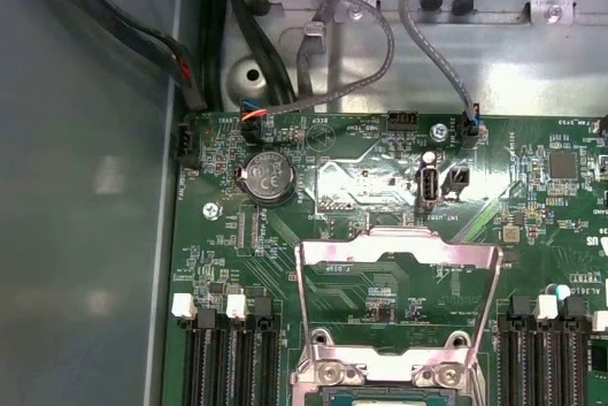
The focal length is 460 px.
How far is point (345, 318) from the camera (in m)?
0.184
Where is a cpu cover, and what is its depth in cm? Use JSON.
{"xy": [399, 242], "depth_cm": 13.1}
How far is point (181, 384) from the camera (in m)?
0.179
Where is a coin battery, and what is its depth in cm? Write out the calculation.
Position in the image: (269, 176)
Endpoints: (252, 156), (285, 200)
Apparent size = √((285 − 252)² + (200 − 156)²) = 55 px
True size ≈ 2.3 cm
Depth = focal length × true size ÷ apparent size = 460 × 2.3 ÷ 55 = 19.2 cm
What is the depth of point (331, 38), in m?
0.214
